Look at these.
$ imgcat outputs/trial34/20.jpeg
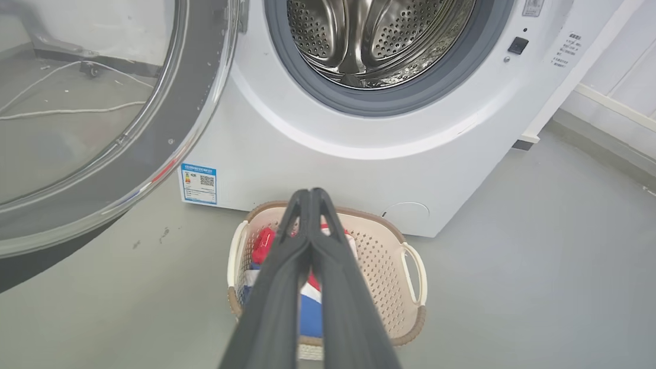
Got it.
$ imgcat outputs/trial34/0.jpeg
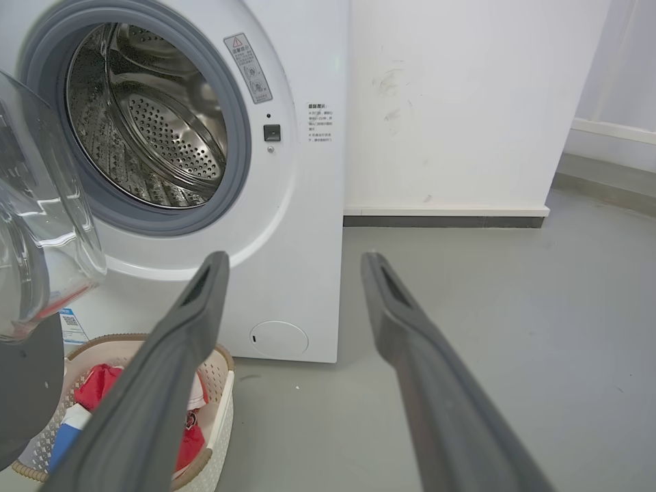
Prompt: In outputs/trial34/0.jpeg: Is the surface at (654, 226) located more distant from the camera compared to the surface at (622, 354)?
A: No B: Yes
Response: B: Yes

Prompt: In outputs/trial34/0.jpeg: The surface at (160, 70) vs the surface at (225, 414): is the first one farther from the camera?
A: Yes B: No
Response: A: Yes

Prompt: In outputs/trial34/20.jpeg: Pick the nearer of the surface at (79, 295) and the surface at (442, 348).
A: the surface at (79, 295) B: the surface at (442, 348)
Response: A: the surface at (79, 295)

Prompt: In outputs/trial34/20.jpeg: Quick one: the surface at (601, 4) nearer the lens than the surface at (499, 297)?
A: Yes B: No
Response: A: Yes

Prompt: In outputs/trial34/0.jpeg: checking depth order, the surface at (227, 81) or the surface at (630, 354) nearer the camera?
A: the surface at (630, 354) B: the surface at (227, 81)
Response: B: the surface at (227, 81)

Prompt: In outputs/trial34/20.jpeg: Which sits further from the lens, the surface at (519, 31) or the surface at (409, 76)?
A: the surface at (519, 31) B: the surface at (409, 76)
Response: B: the surface at (409, 76)

